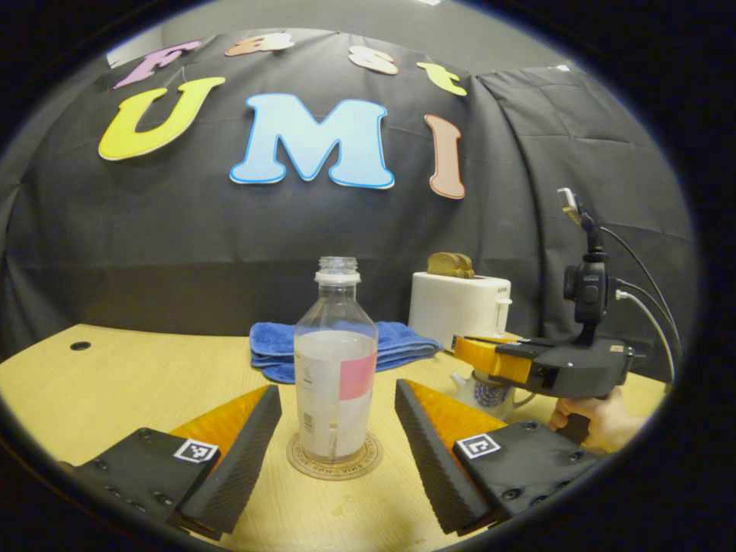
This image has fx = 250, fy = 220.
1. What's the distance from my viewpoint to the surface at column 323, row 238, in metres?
~0.489 m
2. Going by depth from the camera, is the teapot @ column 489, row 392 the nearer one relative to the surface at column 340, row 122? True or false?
true
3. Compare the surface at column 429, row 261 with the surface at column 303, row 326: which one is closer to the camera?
the surface at column 303, row 326
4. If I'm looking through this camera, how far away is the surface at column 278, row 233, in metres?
~0.457 m
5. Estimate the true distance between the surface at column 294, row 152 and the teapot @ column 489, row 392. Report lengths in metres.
~0.574 m
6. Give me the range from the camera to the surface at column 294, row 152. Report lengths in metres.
~0.445 m
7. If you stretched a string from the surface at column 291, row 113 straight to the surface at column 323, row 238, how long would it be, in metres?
~0.357 m
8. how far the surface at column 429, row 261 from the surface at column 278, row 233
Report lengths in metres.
~0.334 m
